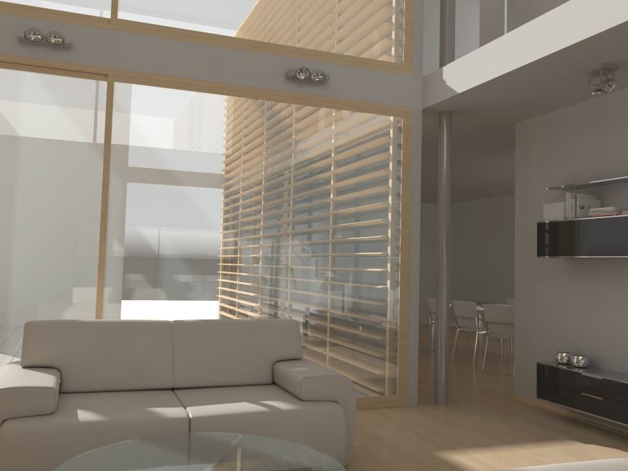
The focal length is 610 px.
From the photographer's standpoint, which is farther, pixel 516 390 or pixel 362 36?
pixel 516 390

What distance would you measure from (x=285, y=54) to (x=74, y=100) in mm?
1757

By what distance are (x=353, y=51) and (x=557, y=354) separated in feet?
10.3

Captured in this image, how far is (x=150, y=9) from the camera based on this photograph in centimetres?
479

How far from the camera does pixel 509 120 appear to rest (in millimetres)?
6015

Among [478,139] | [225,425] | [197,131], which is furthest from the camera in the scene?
[478,139]

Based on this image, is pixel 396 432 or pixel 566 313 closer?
pixel 396 432

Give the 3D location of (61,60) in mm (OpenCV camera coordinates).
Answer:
(-1894, -1317, 4533)

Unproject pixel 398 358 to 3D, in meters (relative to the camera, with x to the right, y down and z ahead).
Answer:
(0.75, 1.09, 5.47)

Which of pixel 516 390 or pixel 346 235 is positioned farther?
pixel 516 390

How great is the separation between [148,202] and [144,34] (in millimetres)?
1327

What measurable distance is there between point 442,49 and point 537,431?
11.3ft

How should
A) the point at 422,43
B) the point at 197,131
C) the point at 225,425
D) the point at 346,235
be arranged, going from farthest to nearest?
the point at 422,43 > the point at 346,235 > the point at 197,131 > the point at 225,425

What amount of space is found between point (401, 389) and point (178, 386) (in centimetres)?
235

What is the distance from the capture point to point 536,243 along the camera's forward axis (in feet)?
18.9

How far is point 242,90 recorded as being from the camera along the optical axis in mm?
5035

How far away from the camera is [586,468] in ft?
4.01

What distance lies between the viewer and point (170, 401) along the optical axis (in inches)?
139

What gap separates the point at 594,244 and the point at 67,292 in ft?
13.2

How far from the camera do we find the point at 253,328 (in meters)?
4.15

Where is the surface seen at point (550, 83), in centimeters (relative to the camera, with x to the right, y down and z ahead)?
(185, -119, 479)

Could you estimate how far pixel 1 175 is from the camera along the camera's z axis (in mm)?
4382

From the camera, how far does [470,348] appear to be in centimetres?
959
